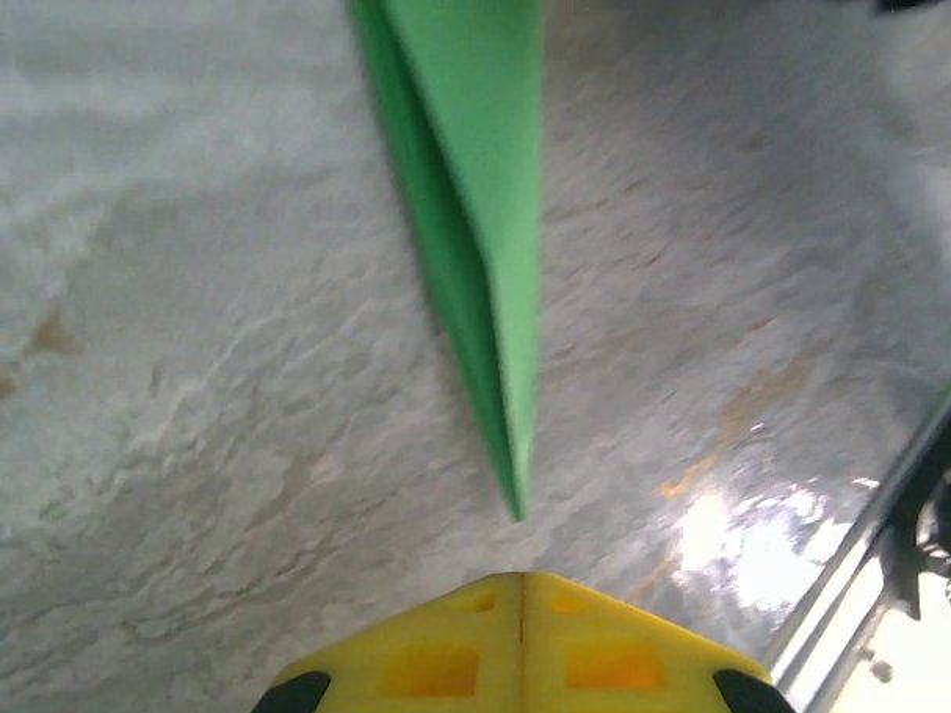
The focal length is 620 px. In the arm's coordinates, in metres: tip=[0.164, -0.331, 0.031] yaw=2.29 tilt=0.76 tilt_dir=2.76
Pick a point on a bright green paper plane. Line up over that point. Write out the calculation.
Bright green paper plane: at (455, 63)
Going straight down, the gripper lands at: (442, 563)
Gap right in the image ≈ 0.002 m
Gap up in the image ≈ 0.082 m
Image right, in the arm's axes = (cos(yaw), sin(yaw)) = (cos(2.29), sin(2.29)) = (-0.659, 0.752)
Image up, in the arm's axes = (-sin(yaw), cos(yaw)) = (-0.752, -0.659)
Move = gap right × image right + gap up × image up = 0.002 × (-0.659, 0.752) + 0.082 × (-0.752, -0.659) = (-0.063, -0.053) m
Target = tip + move = (0.164, -0.331) + (-0.063, -0.053) = (0.101, -0.384) m
Distance to move = √((-0.063)² + (-0.053)²) = 0.082 m
Lined up already (within 0.02 m)? 0.082 ≥ 0.02, so no
